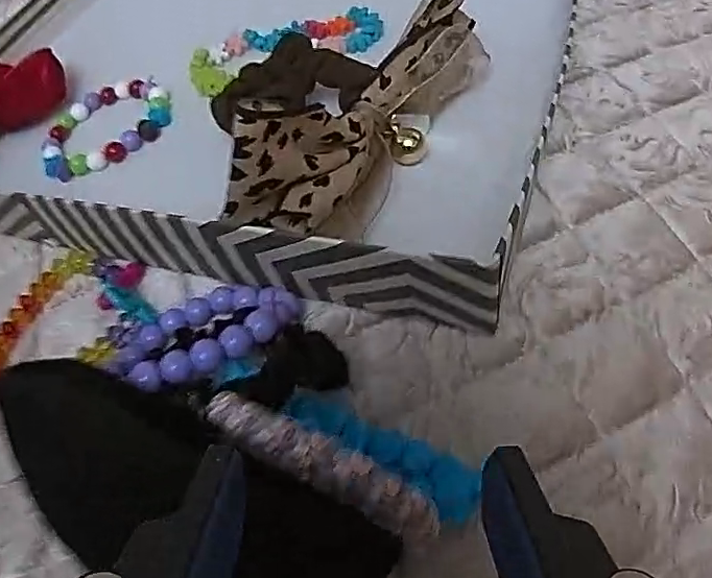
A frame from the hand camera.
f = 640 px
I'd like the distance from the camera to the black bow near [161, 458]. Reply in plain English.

The distance between the lens and the black bow near [161, 458] is 14.0 cm.

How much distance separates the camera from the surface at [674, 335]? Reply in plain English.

The image puts the surface at [674, 335] at a depth of 18.2 cm.

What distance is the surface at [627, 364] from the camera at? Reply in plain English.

The surface at [627, 364] has a depth from the camera of 18.0 cm.

